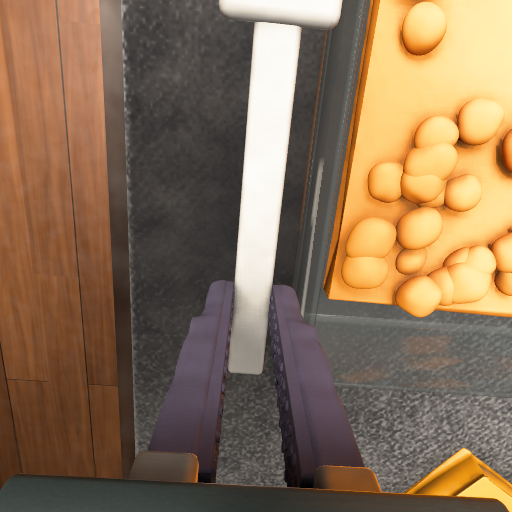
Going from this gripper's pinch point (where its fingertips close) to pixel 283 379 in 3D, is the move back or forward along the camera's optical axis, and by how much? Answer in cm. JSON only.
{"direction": "back", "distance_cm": 6.5}

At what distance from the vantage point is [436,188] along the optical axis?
223mm

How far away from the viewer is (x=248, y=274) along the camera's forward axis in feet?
0.518

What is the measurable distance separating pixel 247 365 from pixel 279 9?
6.03 inches

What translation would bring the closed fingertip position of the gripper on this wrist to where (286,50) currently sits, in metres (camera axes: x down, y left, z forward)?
(-0.099, -0.014, -0.037)

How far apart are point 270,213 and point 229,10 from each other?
76 millimetres

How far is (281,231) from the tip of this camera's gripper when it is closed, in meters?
0.122

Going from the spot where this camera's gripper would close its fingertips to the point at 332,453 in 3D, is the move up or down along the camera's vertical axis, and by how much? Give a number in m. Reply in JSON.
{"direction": "down", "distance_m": 0.022}

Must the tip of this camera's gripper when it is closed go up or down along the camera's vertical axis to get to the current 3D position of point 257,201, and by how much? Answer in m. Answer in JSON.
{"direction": "up", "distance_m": 0.044}

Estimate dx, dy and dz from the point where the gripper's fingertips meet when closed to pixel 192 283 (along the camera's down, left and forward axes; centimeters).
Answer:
(0.3, 5.3, 12.7)

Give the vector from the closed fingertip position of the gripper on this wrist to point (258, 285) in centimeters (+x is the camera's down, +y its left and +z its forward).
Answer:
(-0.7, -0.3, -0.7)

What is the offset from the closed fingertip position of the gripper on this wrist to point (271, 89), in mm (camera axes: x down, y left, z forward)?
(-86, -8, -33)

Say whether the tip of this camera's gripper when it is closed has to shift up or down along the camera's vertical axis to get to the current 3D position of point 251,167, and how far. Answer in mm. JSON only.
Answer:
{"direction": "up", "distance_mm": 58}

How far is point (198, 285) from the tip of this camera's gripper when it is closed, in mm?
136

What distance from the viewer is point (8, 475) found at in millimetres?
1330

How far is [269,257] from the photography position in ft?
0.510

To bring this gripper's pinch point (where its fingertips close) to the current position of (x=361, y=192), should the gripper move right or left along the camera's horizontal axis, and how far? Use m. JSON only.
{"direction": "right", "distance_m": 0.076}

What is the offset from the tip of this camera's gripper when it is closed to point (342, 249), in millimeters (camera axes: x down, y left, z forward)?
(-26, -66, 87)

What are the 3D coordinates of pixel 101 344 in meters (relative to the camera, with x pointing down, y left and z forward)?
(0.298, 0.520, 1.149)
